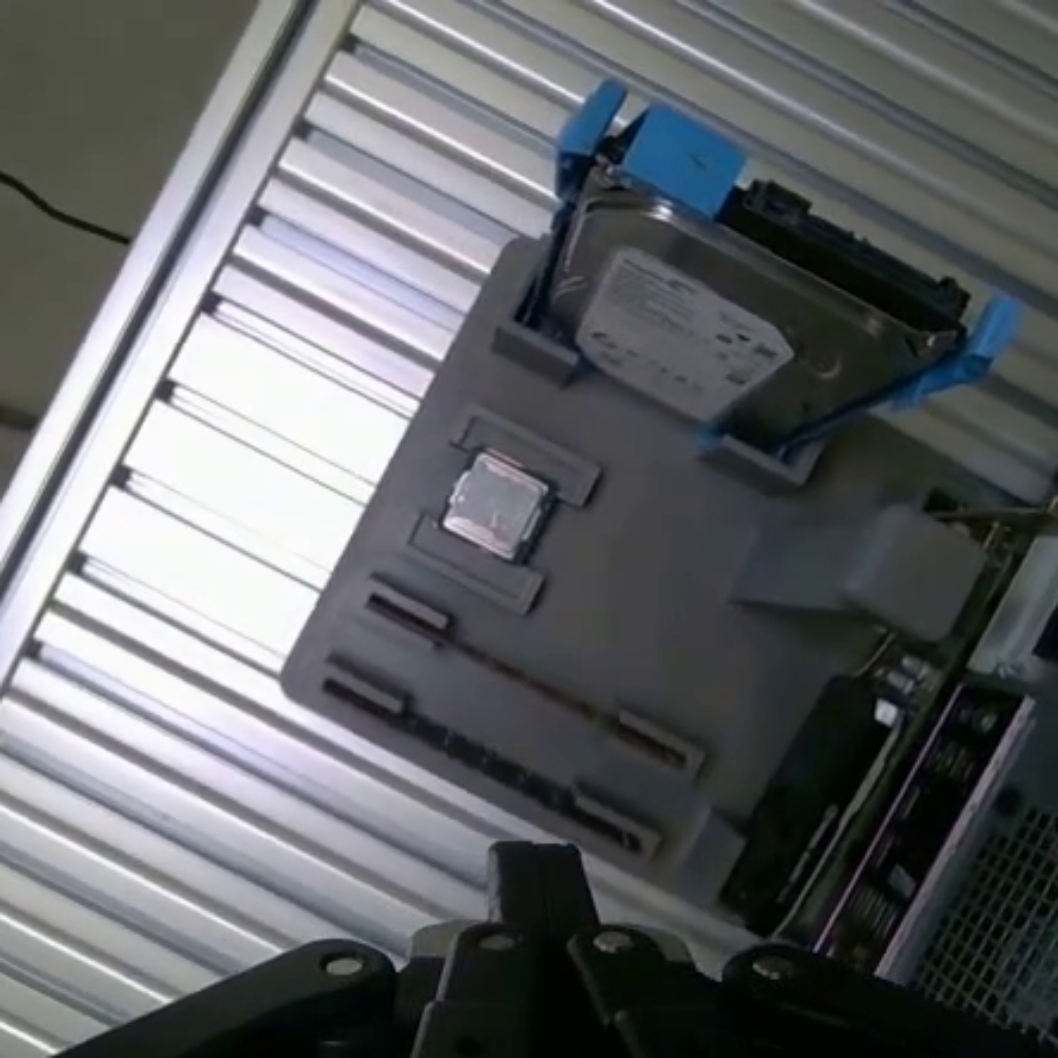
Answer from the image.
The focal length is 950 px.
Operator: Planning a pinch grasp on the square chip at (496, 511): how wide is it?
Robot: 3.6 centimeters
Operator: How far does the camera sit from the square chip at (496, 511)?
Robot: 36.1 centimeters
